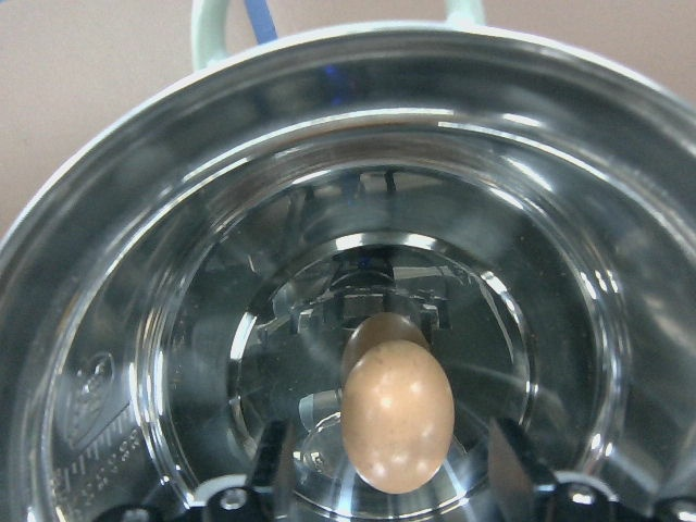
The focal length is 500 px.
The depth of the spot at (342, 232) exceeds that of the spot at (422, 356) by 3.2 cm.
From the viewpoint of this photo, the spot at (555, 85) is 11.6 cm away.
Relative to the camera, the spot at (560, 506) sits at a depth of 10.5 cm.
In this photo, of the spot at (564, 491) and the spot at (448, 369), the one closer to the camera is the spot at (564, 491).
